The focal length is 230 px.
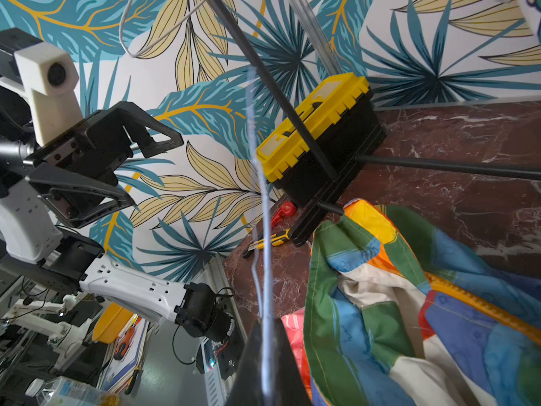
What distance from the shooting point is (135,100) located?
0.618 meters

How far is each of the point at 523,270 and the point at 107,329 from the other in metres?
1.215

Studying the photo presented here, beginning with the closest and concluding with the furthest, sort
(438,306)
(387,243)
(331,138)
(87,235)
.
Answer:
1. (438,306)
2. (387,243)
3. (331,138)
4. (87,235)

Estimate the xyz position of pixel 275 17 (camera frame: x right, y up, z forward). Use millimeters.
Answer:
(15, 539, 704)

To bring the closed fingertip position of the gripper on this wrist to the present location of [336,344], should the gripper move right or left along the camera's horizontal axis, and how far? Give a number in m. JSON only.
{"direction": "right", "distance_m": 0.061}

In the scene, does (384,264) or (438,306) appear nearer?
(438,306)

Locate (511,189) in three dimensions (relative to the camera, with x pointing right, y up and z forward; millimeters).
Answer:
(382, 20, 370)

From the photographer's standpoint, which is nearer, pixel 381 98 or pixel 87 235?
pixel 87 235

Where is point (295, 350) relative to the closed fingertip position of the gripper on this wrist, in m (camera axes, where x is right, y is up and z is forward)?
(0.032, -0.118, 0.186)

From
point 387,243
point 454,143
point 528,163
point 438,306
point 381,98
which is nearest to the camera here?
point 438,306

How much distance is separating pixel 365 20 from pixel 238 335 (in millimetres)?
817

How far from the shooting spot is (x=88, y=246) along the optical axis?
46.9cm

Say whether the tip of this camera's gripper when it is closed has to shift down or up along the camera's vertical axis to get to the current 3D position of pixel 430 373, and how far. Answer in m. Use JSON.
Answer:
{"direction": "down", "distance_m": 0.051}

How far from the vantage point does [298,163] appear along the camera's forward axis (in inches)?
23.99

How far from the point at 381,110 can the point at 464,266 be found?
0.683m

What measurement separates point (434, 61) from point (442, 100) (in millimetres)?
105

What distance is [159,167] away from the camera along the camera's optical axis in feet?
2.266

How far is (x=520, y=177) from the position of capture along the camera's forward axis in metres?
0.369

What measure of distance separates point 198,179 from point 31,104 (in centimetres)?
55.2

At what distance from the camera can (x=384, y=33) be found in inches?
23.54

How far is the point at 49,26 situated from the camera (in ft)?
1.682

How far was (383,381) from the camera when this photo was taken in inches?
5.96

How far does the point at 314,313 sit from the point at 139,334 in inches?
32.91

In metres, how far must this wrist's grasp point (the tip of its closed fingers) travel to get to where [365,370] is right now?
0.111

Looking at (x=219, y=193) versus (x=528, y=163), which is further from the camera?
(x=219, y=193)

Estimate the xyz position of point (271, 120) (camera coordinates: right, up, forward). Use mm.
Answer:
(1, 265, 787)

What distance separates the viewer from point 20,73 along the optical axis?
18.2 cm
